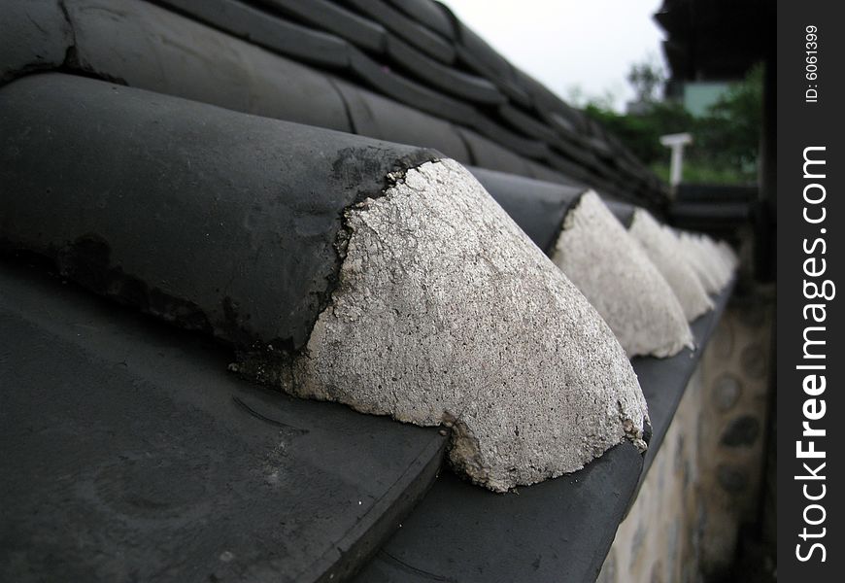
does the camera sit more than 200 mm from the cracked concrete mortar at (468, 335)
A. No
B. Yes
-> B
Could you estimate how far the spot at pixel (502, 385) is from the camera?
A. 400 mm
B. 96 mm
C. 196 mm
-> A
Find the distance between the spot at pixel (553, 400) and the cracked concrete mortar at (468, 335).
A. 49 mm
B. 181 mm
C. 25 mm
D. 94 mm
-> A
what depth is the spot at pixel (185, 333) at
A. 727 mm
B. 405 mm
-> B
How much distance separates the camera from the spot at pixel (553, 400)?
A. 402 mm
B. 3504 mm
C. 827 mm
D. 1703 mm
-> A
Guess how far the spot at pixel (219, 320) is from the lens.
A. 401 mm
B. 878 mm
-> A
